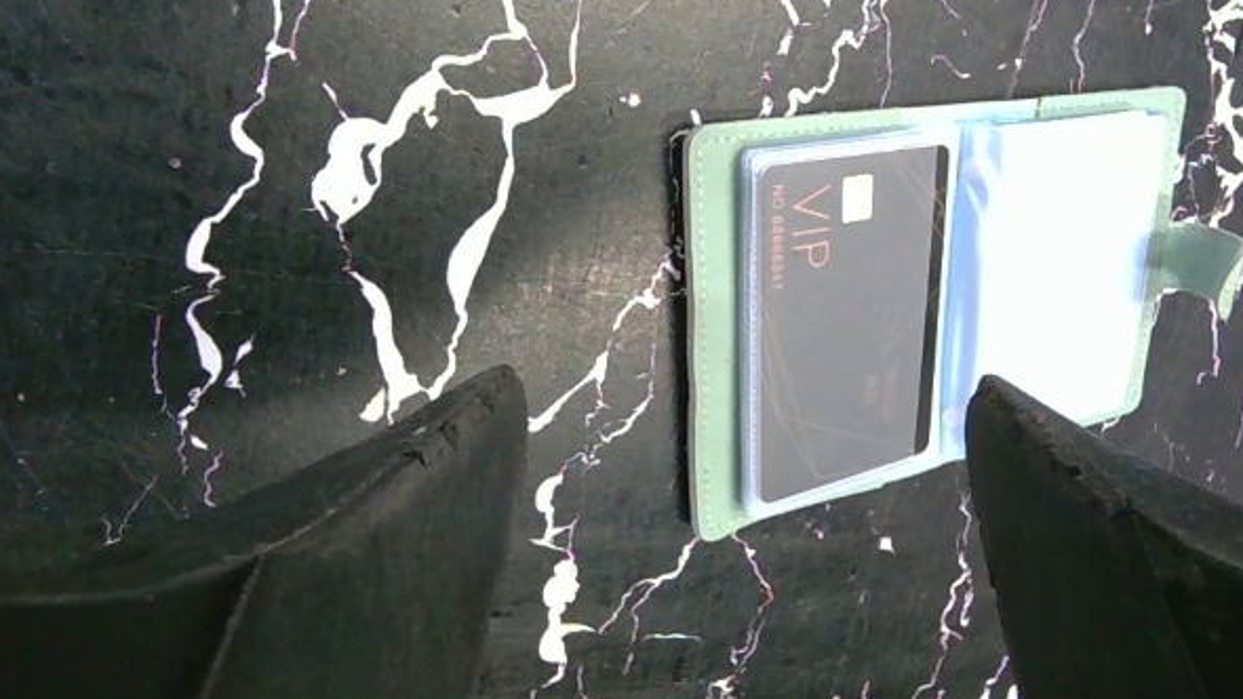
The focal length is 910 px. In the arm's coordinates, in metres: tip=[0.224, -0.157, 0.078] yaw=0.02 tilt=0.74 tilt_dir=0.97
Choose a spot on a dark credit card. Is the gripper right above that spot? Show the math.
Dark credit card: at (843, 209)
Where the gripper would land: (610, 285)
Error right in the picture ≈ 0.054 m
Error up in the picture ≈ 0.014 m
Picture right, in the arm's axes = (cos(yaw), sin(yaw)) = (cos(0.02), sin(0.02)) = (1.000, 0.020)
Picture up, in the arm's axes = (-sin(yaw), cos(yaw)) = (-0.020, 1.000)
Move = error right * picture right + error up * picture up = 0.054 * (1.000, 0.020) + 0.014 * (-0.020, 1.000) = (0.054, 0.015) m
New position = tip + move = (0.224, -0.157) + (0.054, 0.015) = (0.278, -0.142) m
Length of the move = sqrt(0.054^2 + 0.015^2) = 0.056 m
Lined up (within 0.02 m)? 0.056 >= 0.02, so no
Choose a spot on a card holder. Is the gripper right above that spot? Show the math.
Card holder: at (1060, 251)
Where the gripper would land: (610, 285)
Error right in the picture ≈ 0.127 m
Error up in the picture ≈ -0.006 m (measured in the arm's xy plane; from this camera angle, the point appears above the landing spot)
Picture right, in the arm's axes = (cos(yaw), sin(yaw)) = (cos(0.02), sin(0.02)) = (1.000, 0.020)
Picture up, in the arm's axes = (-sin(yaw), cos(yaw)) = (-0.020, 1.000)
Move = error right * picture right + error up * picture up = 0.127 * (1.000, 0.020) + (-0.006) * (-0.020, 1.000) = (0.127, -0.003) m
New position = tip + move = (0.224, -0.157) + (0.127, -0.003) = (0.351, -0.160) m
Length of the move = sqrt(0.127^2 + (-0.003)^2) = 0.127 m
Lined up (within 0.02 m)? 0.127 >= 0.02, so no
